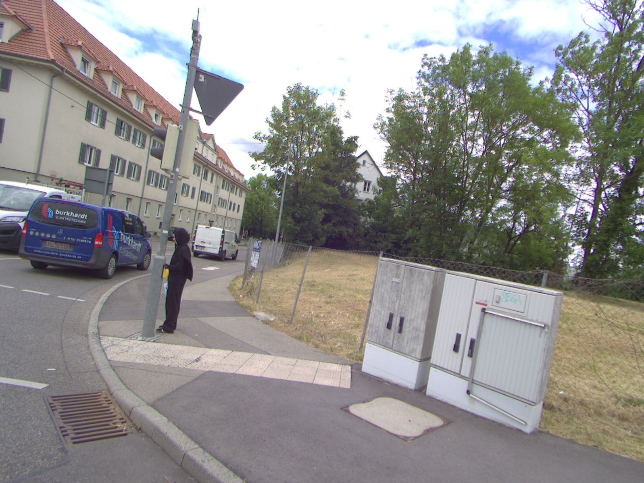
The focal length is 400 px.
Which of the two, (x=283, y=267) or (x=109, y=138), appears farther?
(x=109, y=138)

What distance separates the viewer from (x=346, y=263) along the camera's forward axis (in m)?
24.8

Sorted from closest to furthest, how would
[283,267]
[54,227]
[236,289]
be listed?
[54,227]
[236,289]
[283,267]

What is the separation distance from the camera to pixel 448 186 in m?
26.5

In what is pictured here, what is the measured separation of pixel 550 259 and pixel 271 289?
29.5 m

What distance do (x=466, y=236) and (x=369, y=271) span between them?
9462 millimetres

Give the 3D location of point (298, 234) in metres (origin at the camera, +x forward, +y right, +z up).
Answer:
(27.79, -1.65, 0.49)

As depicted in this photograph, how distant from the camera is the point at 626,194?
17710 mm

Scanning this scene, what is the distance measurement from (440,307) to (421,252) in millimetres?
24502

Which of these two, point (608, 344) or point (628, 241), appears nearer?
point (608, 344)

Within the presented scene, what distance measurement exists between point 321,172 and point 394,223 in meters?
7.81

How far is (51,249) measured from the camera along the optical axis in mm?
9571

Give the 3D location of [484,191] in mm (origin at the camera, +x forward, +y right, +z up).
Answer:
(32451, 13295, 3916)

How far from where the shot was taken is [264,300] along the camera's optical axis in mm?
9723

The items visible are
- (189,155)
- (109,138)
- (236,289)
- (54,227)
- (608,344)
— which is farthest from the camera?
(109,138)

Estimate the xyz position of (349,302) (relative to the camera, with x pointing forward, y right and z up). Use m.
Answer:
(10.04, 0.69, -1.49)

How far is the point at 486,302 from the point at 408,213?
28289mm

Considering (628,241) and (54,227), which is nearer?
(54,227)

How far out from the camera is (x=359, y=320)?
8.17 m

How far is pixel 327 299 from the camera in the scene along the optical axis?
1031 cm

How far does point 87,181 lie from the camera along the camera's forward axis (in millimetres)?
28044

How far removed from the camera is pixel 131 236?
12.1 metres

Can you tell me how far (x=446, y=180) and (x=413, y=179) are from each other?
9.14 m
